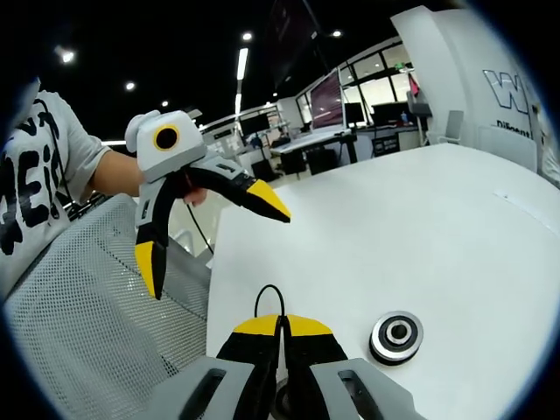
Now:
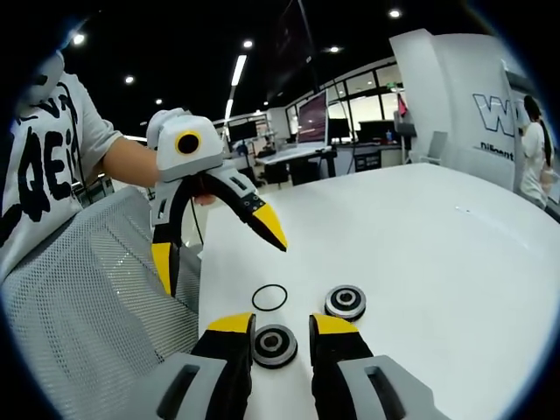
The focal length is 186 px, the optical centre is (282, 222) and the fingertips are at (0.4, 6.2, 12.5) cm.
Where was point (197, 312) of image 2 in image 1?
[206, 321]
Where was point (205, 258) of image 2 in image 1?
[214, 267]
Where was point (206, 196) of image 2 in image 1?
[196, 191]
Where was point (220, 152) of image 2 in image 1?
[201, 142]
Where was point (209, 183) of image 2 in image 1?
[196, 176]
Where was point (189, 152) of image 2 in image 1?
[169, 147]
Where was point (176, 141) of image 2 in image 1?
[154, 137]
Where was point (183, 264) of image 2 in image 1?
[188, 276]
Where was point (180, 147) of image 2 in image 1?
[159, 143]
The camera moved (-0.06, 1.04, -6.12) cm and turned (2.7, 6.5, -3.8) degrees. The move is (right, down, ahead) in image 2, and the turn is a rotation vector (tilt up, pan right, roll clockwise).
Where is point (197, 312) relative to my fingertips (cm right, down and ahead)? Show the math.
In image 1: (206, 321)
Lens distortion: too large to triangulate
Estimated depth ≈ 21.2 cm
Right of the camera ≈ -11.5 cm
Down from the camera ≈ 12.2 cm
From the fingertips = (right, down, depth) − fingertips = (-11.5, 12.2, 21.2) − (0.4, 6.2, 12.5) = (-11.9, 6.0, 8.7) cm
Would closing now pinch that exact spot? no
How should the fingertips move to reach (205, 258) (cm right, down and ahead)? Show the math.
In image 1: (214, 267)
Lens distortion: too large to triangulate
Estimated depth ≈ 30.8 cm
Right of the camera ≈ -13.7 cm
Down from the camera ≈ 6.4 cm
From the fingertips = (right, down, depth) − fingertips = (-13.7, 6.4, 30.8) − (0.4, 6.2, 12.5) = (-14.1, 0.2, 18.3) cm
Would closing now pinch that exact spot? no
